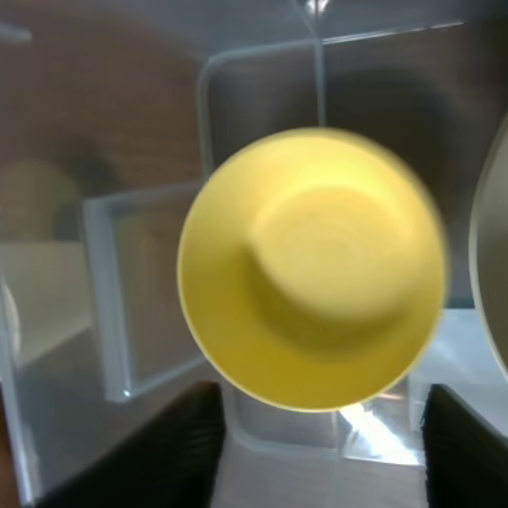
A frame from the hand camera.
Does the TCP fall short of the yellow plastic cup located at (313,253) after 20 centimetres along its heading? Nope.
